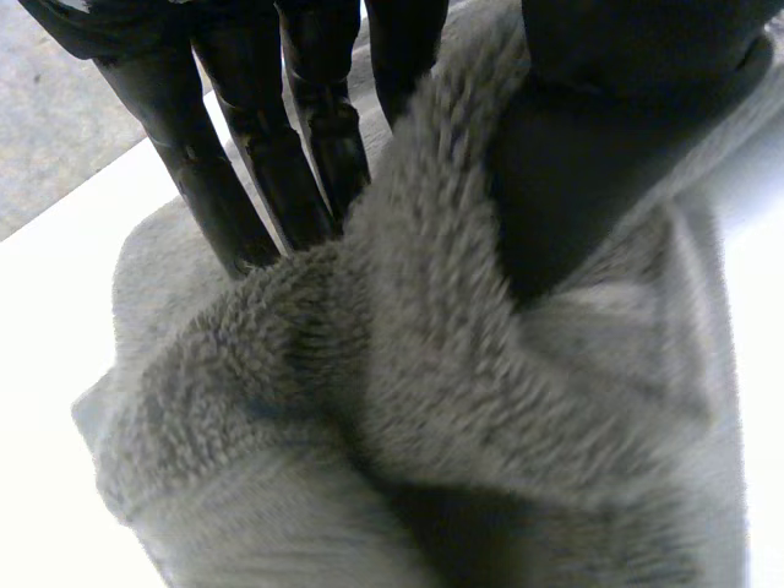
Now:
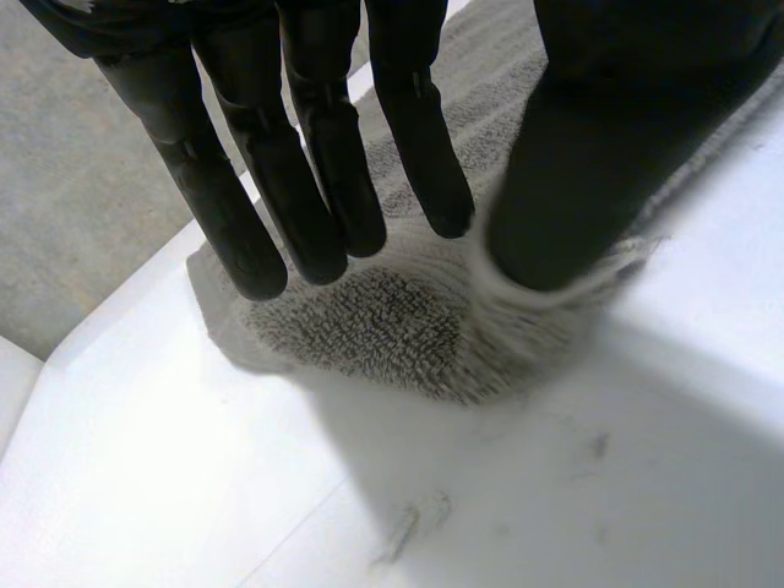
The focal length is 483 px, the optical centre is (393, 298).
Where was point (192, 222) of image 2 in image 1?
[30, 226]
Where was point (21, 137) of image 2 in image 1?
out of view
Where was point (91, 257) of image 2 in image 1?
out of view
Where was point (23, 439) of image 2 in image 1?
out of view
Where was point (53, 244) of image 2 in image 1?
out of view
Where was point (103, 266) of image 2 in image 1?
out of view
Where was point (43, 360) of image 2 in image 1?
out of view
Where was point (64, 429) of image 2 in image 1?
out of view
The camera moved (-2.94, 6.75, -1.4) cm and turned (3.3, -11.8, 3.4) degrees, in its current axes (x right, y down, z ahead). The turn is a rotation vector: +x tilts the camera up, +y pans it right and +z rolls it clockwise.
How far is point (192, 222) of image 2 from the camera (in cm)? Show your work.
Same point in image 1: (30, 226)
Lens distortion: small
Corrected for the turn = (30, 226) rotated by (-3.3, 11.8, -3.4) degrees = (166, 277)
Shift in y = 277 - 222 = 55 px
Pixels from centre = 277 - 298 = -21 px
Depth = (focal length * move down - pixels from centre * move ahead) / shift = (483 * 6.75 - (-21) * (-1.4)) / 55 = (3260.25 - 29.4) / 55 = 3230.85 / 55 = 58.7 cm
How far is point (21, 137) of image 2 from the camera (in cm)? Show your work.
Same point in image 1: out of view, so can't triangulate
Depth by eye: about 51.0 cm
